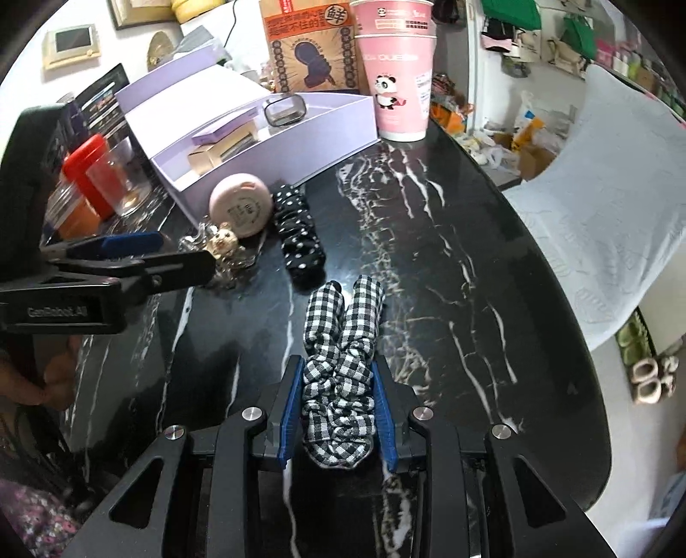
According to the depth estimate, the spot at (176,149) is 28.9 centimeters from the camera.
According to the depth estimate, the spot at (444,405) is 11.2 centimeters from the camera.
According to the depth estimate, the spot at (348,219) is 19.7 centimeters from the camera.
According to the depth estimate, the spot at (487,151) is 144.6 centimeters from the camera.
